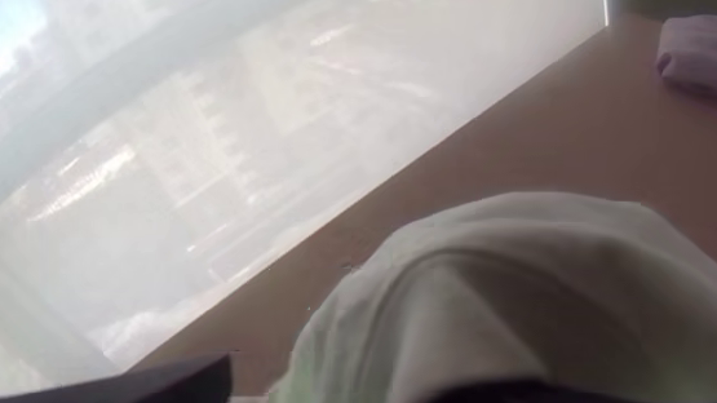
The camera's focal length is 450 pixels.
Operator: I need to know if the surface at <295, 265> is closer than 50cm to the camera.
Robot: Yes
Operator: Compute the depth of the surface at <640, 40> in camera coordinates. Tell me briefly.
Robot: I'd say 50.9cm.
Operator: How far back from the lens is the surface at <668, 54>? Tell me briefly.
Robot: The camera is 39.1cm from the surface at <668, 54>.
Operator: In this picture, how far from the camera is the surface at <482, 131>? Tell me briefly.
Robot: Somewhere near 44.1cm.
